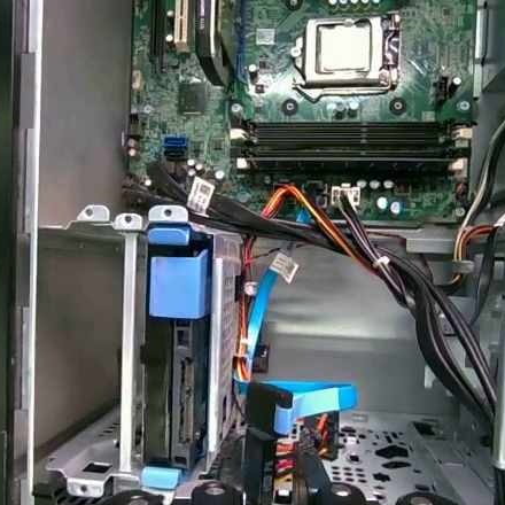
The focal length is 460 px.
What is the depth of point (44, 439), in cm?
23.2
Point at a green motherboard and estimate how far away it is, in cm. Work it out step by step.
Position in the image: (326, 96)
Edge pixels: (132, 101), (471, 113)
Size in the image = sqrt((471 - 132)**2 + (113 - 101)**2) = 339 px
Actual size ~ 24.2 cm
Distance = focal length * actual size / size in the image = 460 * 24.2 / 339 = 32.8 cm
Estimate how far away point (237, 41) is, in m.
0.308
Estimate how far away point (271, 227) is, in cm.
26.9
